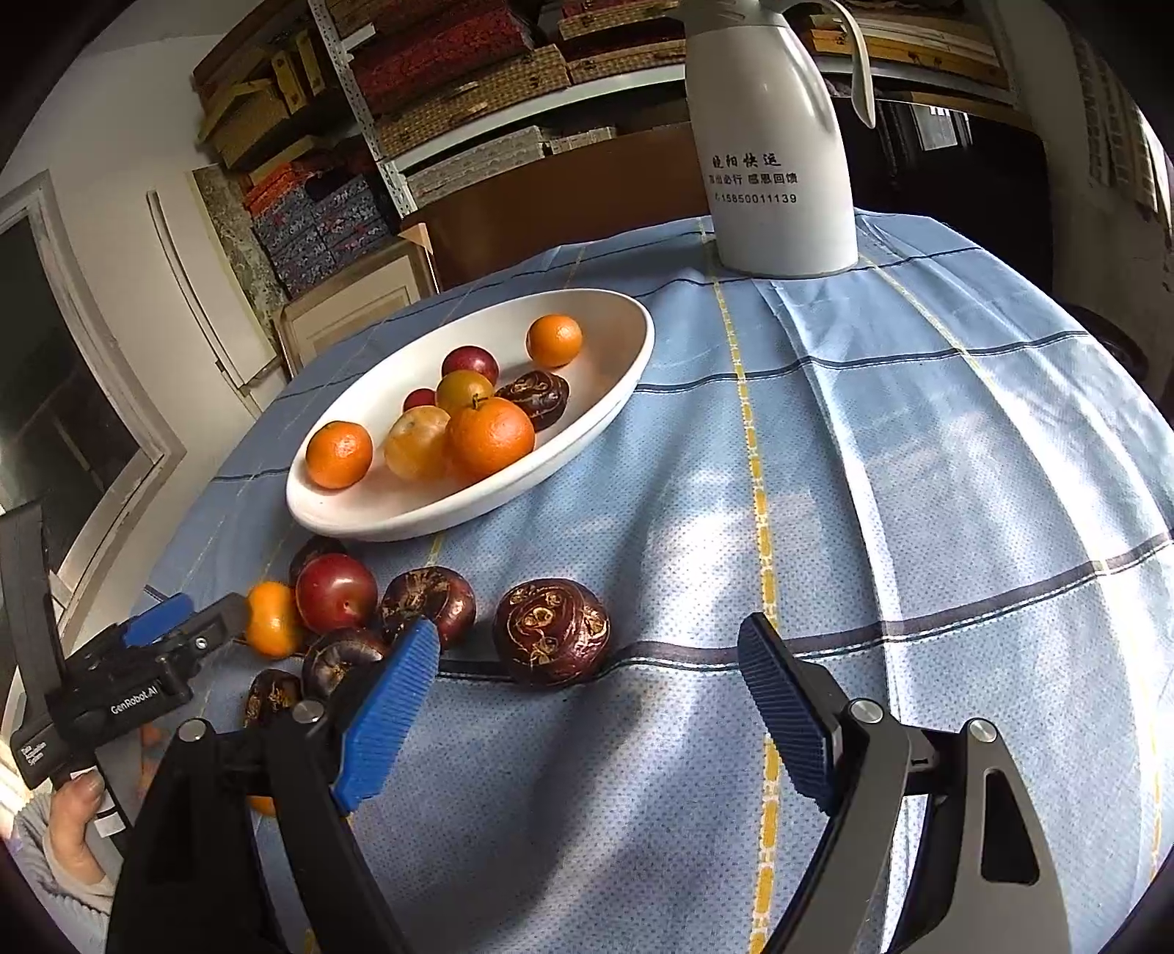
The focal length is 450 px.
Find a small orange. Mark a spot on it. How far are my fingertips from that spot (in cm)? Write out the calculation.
Where the fingertips would meet: at (594, 624), depth: about 12.9 cm
Small orange: at (491, 435), depth: about 20.0 cm
Forward = object depth - fingertip depth = 20.0 - 12.9 = 7.1 cm
Right of the fingertips: about -4.6 cm
Down from the fingertips: about -6.6 cm
Distance = sqrt(forward^2 + right^2 + down^2) = sqrt(7.1^2 + (-4.6)^2 + (-6.6)^2) = 10.7 cm
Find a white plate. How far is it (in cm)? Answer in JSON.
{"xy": [405, 372], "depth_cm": 35.2}
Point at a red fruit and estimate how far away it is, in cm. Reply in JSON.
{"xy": [336, 588], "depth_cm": 17.6}
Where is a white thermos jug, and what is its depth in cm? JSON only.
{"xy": [768, 140], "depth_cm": 24.9}
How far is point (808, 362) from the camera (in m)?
0.233
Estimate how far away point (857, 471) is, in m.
0.172
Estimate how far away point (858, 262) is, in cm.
32.5
